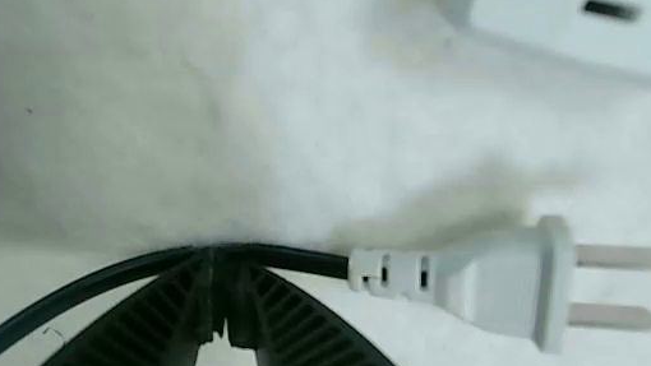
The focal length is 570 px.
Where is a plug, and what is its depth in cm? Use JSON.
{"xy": [506, 281], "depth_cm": 12.6}
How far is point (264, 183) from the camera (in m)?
0.138
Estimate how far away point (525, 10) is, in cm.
9.8
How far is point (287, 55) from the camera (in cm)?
12.3
